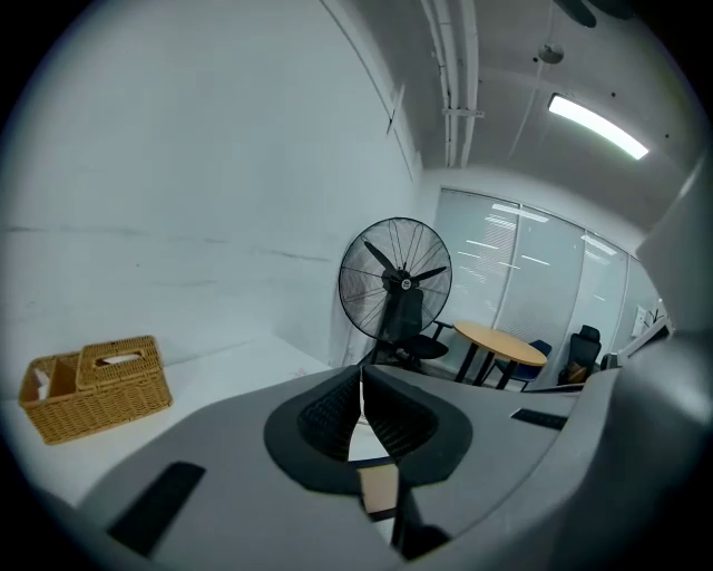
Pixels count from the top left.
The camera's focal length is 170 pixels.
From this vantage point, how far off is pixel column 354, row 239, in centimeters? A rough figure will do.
Looks like 91 cm.

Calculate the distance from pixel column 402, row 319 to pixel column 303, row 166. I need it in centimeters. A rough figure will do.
Roughly 96 cm.

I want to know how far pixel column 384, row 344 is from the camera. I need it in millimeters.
Its depth is about 2233 mm.

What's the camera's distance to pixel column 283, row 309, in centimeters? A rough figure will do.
I'd estimate 60 cm.

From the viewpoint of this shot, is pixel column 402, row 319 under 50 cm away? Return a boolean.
False

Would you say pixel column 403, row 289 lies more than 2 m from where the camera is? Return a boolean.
False

